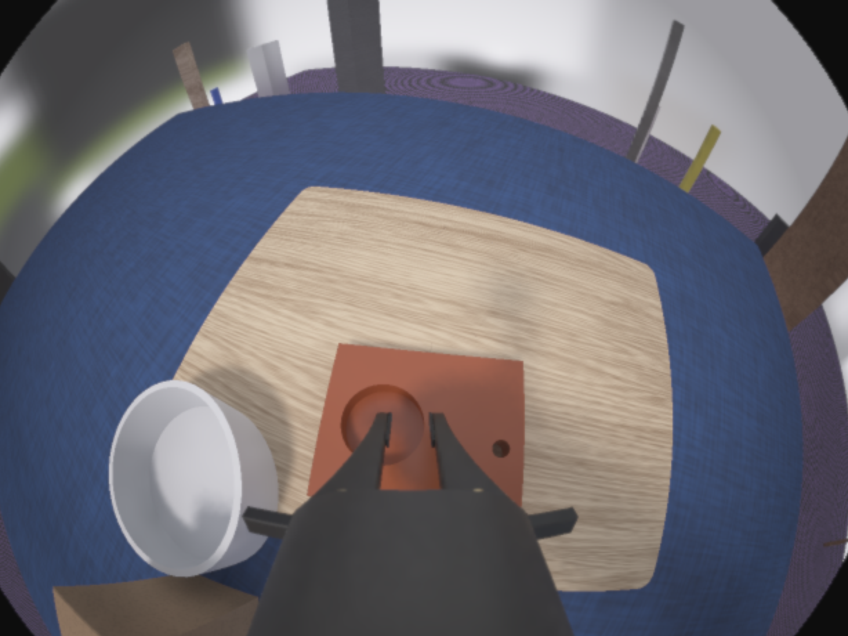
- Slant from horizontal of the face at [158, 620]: 90°
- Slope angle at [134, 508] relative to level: 90°
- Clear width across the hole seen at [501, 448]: 1.1 centimeters
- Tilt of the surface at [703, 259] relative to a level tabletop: 0°
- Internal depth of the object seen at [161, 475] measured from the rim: 3.9 centimeters
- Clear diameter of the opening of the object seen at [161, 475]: 11.3 centimeters
